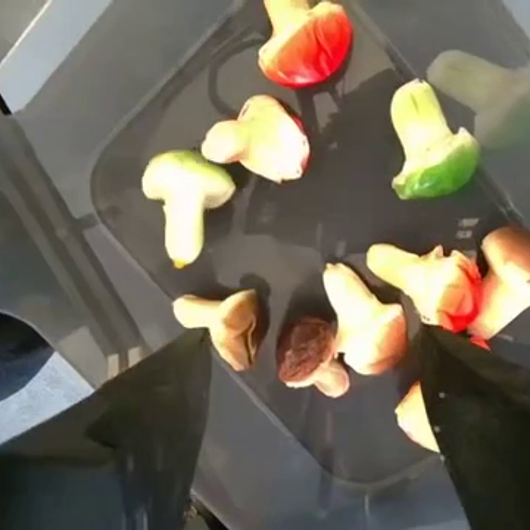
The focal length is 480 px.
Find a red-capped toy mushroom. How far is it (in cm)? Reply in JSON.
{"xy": [302, 53], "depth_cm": 15.1}
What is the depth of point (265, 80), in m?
0.17
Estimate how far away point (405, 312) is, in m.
0.18
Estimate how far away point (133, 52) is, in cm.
17.4
